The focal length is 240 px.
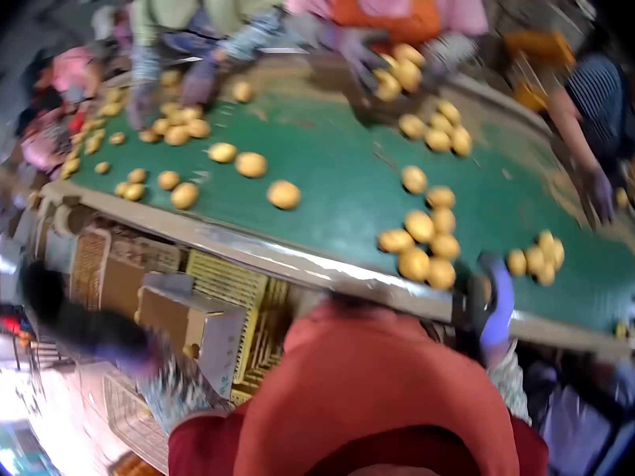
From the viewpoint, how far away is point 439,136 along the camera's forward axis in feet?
1.45

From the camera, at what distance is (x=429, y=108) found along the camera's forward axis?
1.529 feet

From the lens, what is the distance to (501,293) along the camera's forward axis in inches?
10.48

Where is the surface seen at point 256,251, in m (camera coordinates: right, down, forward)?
(-0.103, 0.022, 0.405)

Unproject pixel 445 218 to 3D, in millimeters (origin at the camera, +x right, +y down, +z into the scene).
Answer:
(233, -37, 399)

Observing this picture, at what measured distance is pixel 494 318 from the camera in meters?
0.27

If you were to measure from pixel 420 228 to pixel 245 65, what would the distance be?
635 mm

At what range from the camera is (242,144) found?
516 millimetres

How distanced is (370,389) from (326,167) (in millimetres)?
408

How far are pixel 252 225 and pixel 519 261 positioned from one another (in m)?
0.57

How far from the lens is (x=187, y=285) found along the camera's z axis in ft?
2.75

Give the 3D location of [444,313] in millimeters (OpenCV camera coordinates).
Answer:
(222, 128, 368)

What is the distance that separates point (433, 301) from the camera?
37.3 cm

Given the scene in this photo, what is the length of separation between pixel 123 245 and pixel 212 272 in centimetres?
38.5

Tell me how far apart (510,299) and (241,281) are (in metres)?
0.81

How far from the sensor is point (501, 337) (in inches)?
10.26

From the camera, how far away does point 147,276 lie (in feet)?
2.57
